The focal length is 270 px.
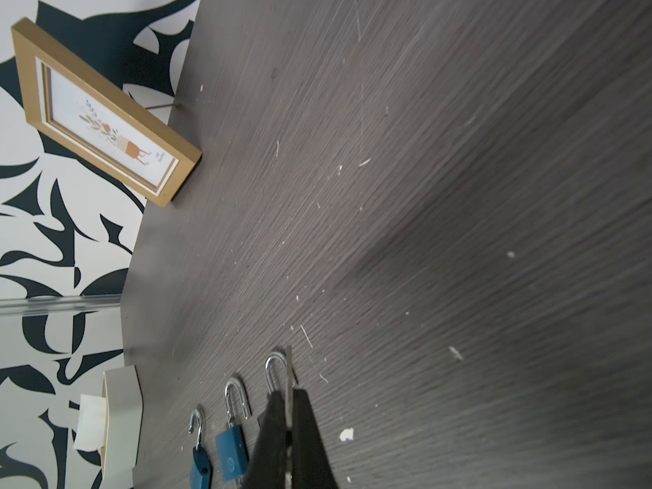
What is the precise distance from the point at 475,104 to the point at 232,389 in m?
0.274

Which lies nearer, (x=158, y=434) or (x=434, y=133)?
(x=434, y=133)

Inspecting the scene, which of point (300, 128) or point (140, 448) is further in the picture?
point (140, 448)

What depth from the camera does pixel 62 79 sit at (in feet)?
0.857

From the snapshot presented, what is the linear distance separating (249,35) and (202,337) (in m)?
0.305

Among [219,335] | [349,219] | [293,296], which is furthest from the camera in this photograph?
[219,335]

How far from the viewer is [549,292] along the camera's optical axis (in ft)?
0.343

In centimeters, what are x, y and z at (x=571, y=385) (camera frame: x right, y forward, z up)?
(7.8, 10.0, -4.3)

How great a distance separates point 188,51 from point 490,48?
427 mm

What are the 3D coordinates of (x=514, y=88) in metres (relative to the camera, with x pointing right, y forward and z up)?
(0.069, 0.114, 0.054)

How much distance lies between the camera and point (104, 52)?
37.9cm

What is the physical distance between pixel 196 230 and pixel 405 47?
0.293 metres

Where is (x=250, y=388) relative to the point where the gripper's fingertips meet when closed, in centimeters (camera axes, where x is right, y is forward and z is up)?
(-5.3, 13.9, -6.6)

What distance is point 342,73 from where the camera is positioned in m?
0.174

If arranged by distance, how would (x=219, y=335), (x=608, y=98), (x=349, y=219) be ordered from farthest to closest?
(x=219, y=335), (x=349, y=219), (x=608, y=98)

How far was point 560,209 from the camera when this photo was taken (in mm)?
104

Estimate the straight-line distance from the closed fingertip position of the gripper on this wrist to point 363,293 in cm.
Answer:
7.6

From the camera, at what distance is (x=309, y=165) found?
19.1 cm

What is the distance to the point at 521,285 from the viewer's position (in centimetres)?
10.9

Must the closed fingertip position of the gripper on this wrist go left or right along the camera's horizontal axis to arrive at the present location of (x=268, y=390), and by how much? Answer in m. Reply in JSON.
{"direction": "left", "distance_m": 0.032}

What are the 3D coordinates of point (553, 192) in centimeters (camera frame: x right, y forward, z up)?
(7.6, 10.5, 1.7)

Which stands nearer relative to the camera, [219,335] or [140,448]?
[219,335]

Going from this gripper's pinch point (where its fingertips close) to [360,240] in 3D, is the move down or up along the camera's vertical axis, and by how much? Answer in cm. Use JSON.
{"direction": "up", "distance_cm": 5.3}

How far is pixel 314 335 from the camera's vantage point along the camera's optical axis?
181 millimetres

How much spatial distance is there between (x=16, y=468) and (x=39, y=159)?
2.055ft

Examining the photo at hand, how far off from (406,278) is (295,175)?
0.108 meters

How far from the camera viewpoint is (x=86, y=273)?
677 millimetres
